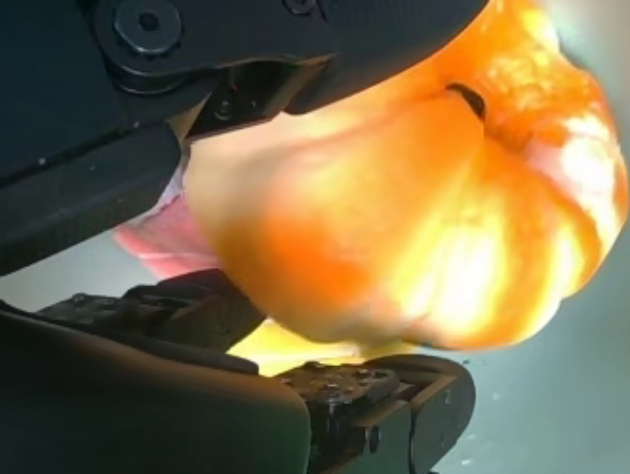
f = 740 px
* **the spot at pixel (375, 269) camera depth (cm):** 13.7
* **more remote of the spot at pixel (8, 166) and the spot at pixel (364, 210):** spot at pixel (364, 210)
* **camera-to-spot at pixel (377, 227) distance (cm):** 13.5
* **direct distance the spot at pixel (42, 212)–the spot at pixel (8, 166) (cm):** 0.6
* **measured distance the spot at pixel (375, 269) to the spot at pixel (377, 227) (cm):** 0.8
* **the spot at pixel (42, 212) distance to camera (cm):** 7.4
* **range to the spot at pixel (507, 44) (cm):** 17.0
